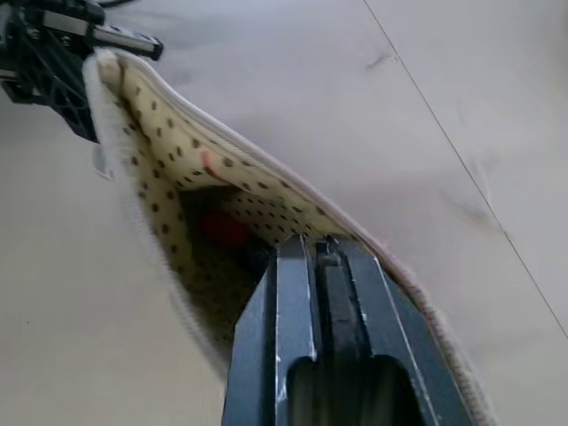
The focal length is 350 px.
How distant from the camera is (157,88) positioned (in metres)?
0.12

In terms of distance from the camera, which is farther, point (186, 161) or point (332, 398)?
point (186, 161)

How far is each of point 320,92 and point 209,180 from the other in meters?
0.16

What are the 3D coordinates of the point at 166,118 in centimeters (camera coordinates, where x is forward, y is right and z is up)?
(12.7, -4.2, 3.4)

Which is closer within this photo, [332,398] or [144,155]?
[332,398]

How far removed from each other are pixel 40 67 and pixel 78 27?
29 mm

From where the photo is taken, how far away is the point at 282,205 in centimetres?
11.1

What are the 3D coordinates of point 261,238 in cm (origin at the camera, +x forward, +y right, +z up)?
(15.5, -0.9, -1.1)

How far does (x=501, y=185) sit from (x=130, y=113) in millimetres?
244

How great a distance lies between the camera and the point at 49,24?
0.562ft

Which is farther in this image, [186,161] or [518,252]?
[518,252]

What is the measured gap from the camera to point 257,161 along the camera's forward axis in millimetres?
98

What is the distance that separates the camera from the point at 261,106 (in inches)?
9.91

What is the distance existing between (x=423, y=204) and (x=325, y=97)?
0.350 feet

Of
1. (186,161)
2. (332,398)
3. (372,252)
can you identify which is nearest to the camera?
(332,398)

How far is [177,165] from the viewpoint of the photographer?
13.5 cm

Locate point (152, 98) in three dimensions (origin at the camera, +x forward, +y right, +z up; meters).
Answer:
(0.127, -0.047, 0.042)

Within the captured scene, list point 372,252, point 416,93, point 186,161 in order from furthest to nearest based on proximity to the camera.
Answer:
point 416,93
point 186,161
point 372,252

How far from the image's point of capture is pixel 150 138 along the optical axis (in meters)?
0.14

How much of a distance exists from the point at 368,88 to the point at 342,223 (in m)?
0.20

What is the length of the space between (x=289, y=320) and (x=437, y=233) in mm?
196

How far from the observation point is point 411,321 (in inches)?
2.50

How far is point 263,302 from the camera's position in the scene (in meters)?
0.07
